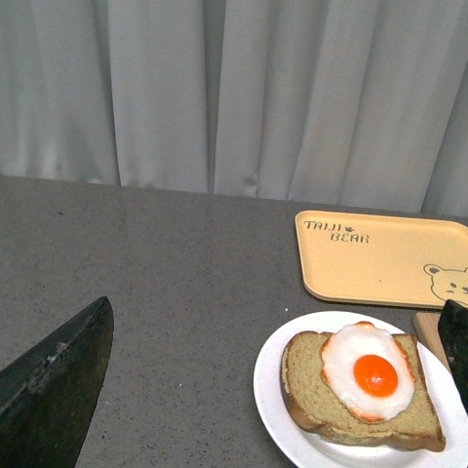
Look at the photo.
Query: How far is the plate at pixel <267, 390> from my fingertips?
Result: Estimated at 0.291 m.
